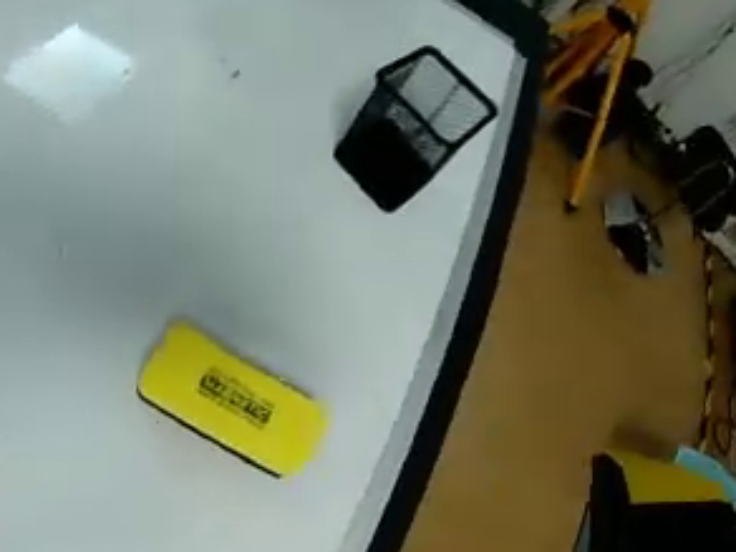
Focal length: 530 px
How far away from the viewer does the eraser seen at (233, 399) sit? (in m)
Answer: 0.297 m
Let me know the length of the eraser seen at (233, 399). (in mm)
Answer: 114 mm
